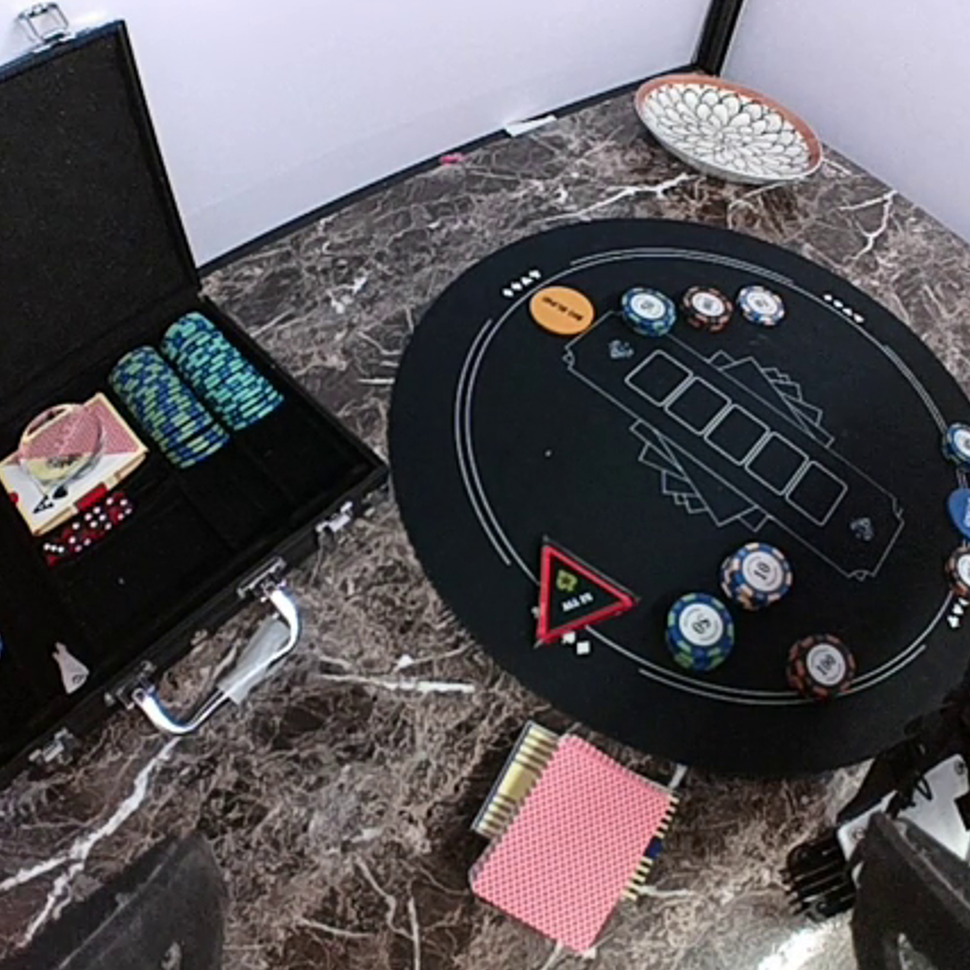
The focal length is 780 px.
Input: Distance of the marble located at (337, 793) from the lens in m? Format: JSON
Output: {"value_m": 0.376}
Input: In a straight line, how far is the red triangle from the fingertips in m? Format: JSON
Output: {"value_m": 0.364}
